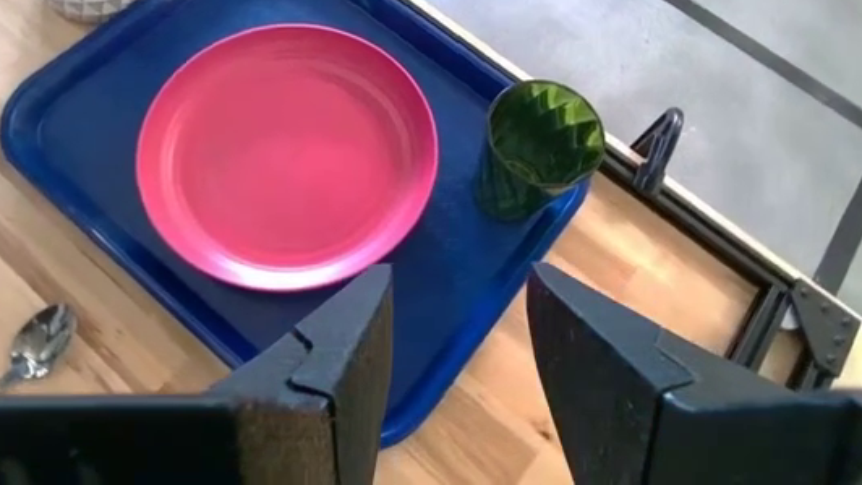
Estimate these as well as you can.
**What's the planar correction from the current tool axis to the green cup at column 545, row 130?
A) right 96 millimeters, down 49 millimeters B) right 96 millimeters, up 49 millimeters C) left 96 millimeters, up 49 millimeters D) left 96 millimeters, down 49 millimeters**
A

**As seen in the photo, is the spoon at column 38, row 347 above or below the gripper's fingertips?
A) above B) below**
B

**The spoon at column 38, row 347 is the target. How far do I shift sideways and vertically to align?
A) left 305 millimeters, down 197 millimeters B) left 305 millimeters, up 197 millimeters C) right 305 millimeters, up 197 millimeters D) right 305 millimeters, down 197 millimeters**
A

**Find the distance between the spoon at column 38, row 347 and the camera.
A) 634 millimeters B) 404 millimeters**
B

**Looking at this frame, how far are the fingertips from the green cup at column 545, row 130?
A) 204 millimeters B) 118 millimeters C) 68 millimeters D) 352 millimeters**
D

